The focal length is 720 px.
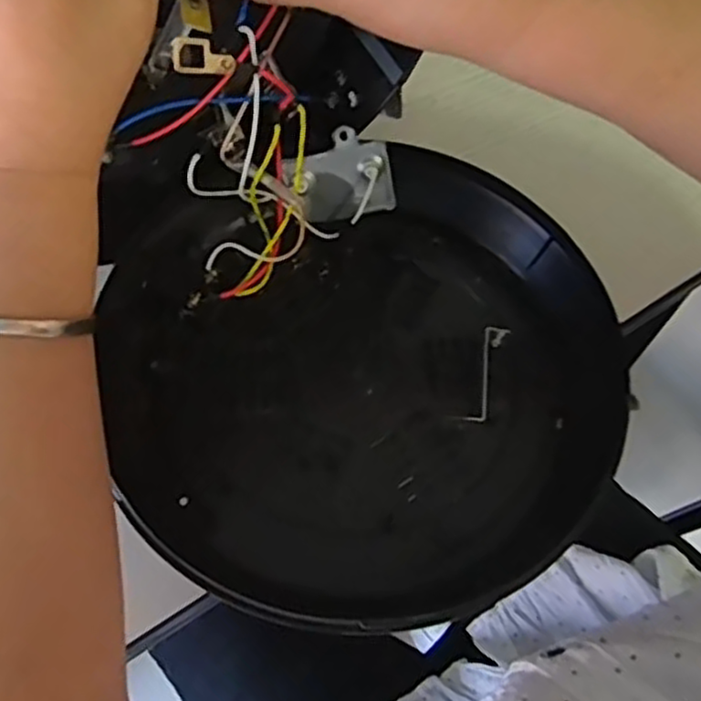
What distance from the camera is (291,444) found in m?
0.35

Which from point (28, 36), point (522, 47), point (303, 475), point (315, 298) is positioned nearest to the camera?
point (28, 36)

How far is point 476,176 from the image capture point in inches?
15.66

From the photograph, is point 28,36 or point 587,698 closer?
point 28,36

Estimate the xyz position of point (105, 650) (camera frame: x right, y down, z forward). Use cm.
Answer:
(-8.5, 10.4, 24.8)

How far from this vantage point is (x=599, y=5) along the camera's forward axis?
0.25m

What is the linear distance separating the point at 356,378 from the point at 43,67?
212 millimetres

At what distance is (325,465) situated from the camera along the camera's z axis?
1.147ft

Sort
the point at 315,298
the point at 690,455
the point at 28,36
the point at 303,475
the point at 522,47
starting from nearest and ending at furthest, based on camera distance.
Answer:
the point at 28,36, the point at 522,47, the point at 303,475, the point at 315,298, the point at 690,455

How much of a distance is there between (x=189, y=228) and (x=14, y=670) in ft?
0.78

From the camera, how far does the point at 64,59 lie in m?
0.22

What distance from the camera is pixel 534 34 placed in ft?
0.84

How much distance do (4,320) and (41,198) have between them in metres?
0.04

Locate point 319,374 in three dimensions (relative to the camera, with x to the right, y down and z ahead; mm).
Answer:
(-17, 13, 375)

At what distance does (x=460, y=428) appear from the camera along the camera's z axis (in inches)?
14.16

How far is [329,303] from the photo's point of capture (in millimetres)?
396

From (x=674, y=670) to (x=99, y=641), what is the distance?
212mm

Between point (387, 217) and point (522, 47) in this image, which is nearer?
point (522, 47)

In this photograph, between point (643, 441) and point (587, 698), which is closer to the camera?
point (587, 698)

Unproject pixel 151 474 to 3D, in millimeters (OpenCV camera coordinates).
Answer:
(-97, 60, 349)

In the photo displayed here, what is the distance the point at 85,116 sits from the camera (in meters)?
0.23

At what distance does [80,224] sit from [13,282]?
0.03 meters

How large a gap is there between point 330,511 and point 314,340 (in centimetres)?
9.4
